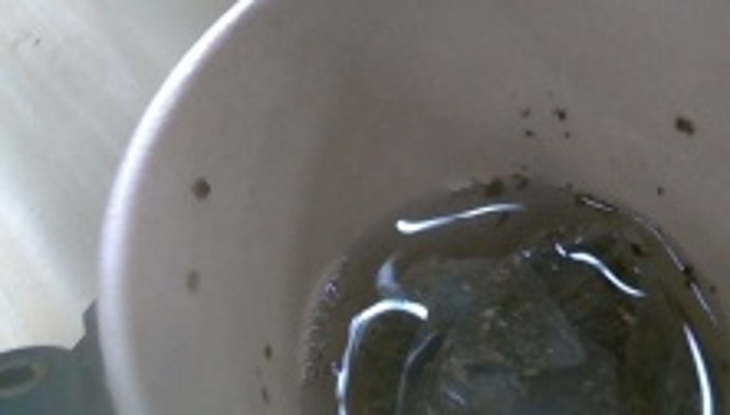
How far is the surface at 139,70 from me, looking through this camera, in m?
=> The range from the camera to the surface at 139,70 is 0.242 m.
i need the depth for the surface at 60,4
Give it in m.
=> The distance between the lens and the surface at 60,4 is 0.265 m.
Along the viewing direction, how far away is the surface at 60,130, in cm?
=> The surface at 60,130 has a depth from the camera of 23.2 cm.
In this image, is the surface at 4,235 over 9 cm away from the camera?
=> yes
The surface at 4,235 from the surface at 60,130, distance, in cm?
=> The 3D distance between the surface at 4,235 and the surface at 60,130 comes to 3.8 cm.
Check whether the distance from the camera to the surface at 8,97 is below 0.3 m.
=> yes
